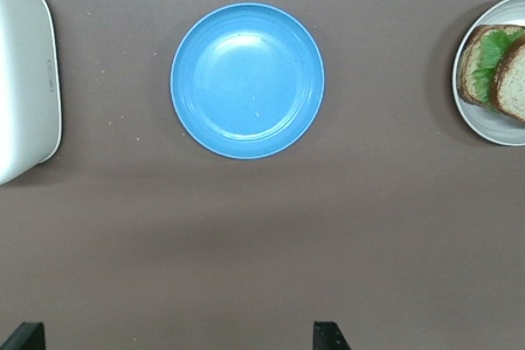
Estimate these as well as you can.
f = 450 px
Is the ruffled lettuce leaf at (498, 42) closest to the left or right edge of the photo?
right
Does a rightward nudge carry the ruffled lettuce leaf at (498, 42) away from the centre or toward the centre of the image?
away from the centre
